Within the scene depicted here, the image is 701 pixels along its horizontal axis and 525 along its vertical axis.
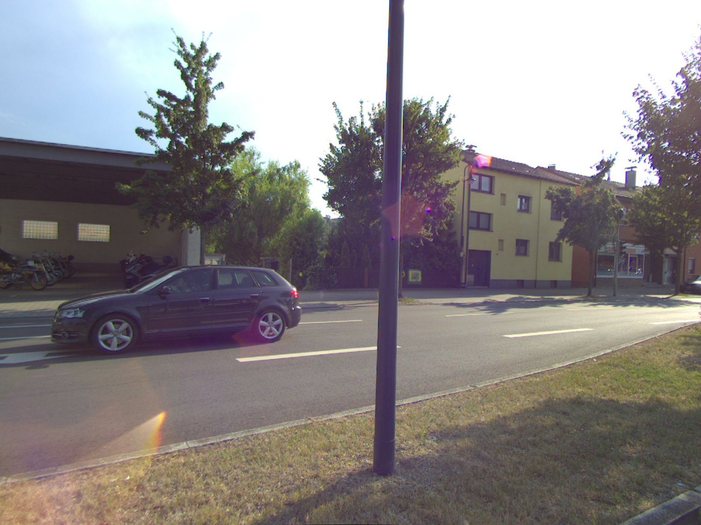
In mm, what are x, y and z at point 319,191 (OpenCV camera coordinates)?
(-1284, -2809, 17708)

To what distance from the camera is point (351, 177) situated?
1652cm

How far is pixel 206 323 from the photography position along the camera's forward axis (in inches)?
297

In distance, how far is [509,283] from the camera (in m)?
27.6

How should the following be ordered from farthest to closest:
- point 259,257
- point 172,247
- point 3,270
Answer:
point 172,247 > point 259,257 > point 3,270

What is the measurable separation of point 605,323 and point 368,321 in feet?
20.9

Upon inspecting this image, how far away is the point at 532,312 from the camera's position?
13.6m

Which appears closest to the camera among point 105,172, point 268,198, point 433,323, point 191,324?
point 191,324

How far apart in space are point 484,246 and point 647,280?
19.9 meters

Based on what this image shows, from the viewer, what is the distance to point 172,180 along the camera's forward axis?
44.1 ft

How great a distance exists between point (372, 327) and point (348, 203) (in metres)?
7.86

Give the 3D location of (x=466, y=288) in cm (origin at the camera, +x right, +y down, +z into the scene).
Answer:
(621, 137, 2301)

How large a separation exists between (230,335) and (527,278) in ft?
80.9

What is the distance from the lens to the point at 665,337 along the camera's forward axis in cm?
837

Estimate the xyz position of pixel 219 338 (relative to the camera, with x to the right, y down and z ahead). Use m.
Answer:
(-2.46, 1.37, 8.11)

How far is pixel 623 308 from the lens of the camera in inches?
622

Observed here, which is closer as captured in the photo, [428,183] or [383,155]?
[383,155]

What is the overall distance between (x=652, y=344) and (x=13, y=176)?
25.8 metres

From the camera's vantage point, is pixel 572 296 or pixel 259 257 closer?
pixel 572 296

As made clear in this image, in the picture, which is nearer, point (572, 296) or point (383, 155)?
point (383, 155)

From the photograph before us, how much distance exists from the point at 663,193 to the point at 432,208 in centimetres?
1181

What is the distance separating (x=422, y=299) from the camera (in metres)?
17.5

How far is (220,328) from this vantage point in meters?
7.70
